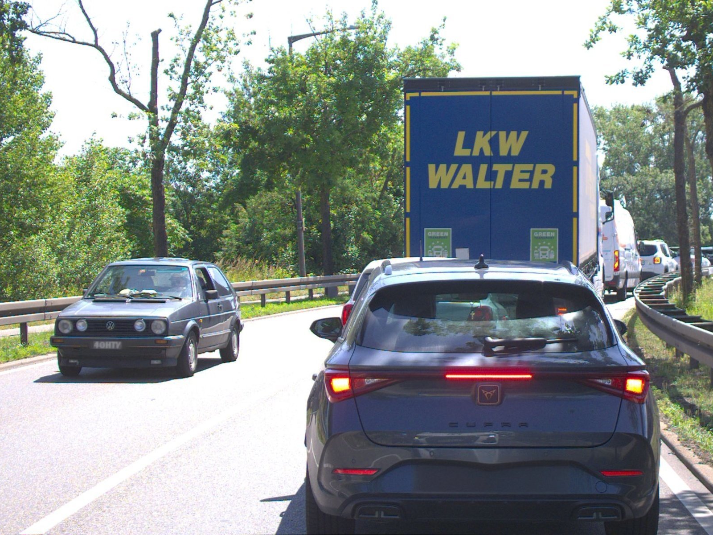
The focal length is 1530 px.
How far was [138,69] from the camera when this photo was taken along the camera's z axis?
103 ft

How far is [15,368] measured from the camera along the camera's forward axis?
1913 centimetres

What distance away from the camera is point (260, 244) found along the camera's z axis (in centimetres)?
5612

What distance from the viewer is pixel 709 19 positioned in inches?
704

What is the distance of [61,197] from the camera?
33.2 metres

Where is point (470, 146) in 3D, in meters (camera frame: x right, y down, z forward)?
(1.66, -1.75, 22.29)

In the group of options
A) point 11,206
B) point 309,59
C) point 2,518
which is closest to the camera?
point 2,518

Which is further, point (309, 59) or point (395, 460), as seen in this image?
point (309, 59)

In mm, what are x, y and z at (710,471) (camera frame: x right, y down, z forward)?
(2346, 1343, 10102)

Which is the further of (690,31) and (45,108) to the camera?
(45,108)

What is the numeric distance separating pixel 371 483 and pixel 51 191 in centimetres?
2818

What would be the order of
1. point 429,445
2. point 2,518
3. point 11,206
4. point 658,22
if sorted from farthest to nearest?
point 11,206
point 658,22
point 2,518
point 429,445

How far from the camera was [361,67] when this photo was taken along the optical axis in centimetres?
4238

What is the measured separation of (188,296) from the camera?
19.4 metres

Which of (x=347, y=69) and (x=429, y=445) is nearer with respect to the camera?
(x=429, y=445)

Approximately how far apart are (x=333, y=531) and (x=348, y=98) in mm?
34903

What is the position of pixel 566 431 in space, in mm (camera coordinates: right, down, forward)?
(916, 712, 6672)

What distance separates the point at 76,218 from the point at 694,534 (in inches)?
1269

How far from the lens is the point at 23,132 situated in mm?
34991

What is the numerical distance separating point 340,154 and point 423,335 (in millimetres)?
36130

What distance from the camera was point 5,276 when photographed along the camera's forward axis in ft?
111

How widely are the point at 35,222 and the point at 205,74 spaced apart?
20.7ft

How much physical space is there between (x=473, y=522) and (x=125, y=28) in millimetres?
24998
